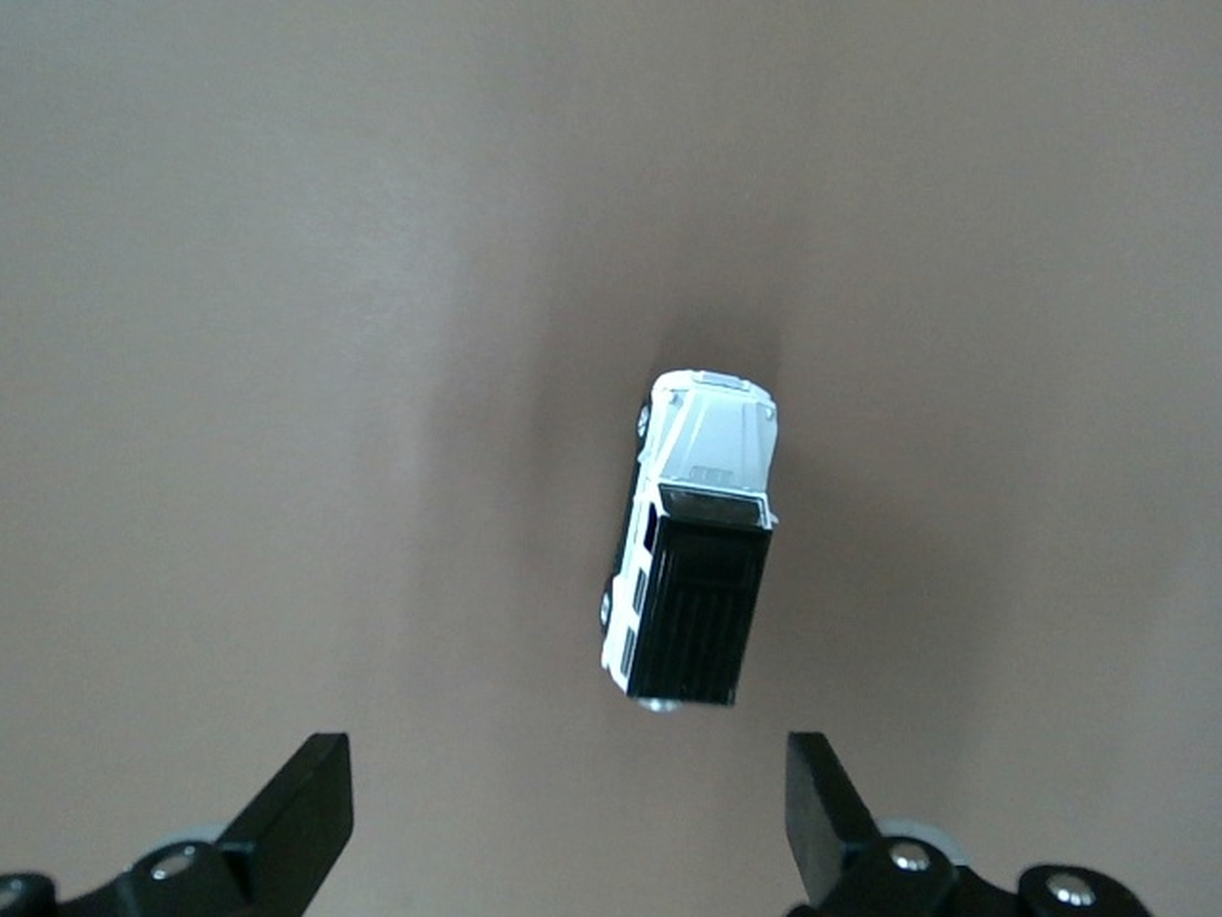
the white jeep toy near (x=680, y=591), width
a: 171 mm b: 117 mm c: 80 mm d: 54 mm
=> d: 54 mm
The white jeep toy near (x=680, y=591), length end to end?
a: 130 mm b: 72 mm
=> a: 130 mm
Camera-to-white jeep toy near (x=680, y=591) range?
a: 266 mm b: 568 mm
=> a: 266 mm
